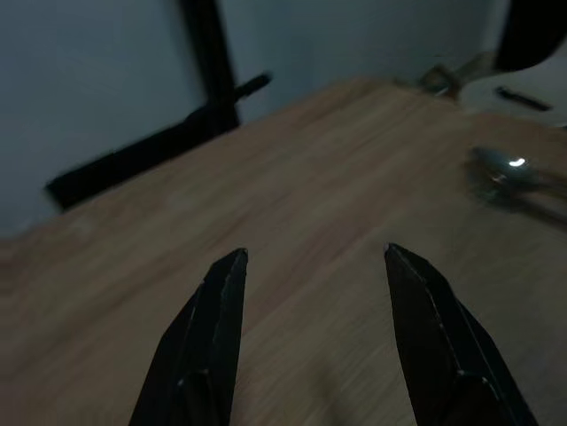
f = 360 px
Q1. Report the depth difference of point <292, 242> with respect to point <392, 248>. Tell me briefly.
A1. 19.8 centimeters behind.

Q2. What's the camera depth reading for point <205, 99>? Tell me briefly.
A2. Estimated at 83.4 centimeters.

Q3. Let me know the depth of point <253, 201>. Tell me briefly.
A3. It's about 34.8 centimeters away.

